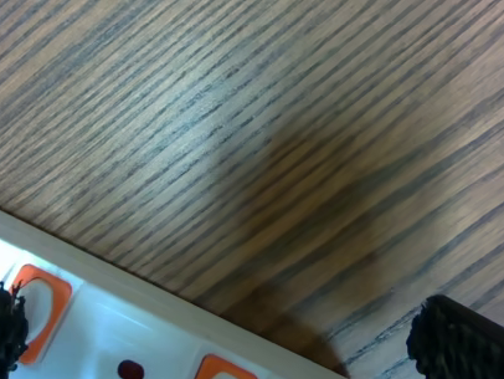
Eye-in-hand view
fingers to the orange switch seen at <214, 367> how far
16 millimeters
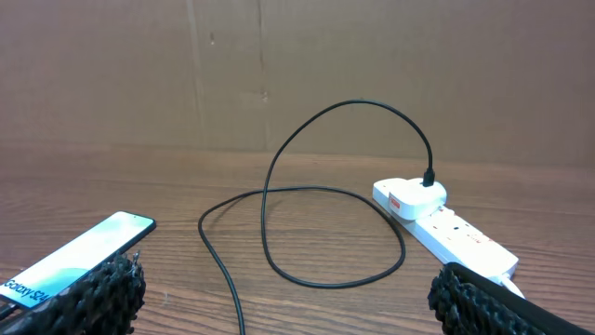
fingers to the white adaptor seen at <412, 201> how far
A. 579 millimeters B. 1075 millimeters C. 312 millimeters D. 1994 millimeters
C
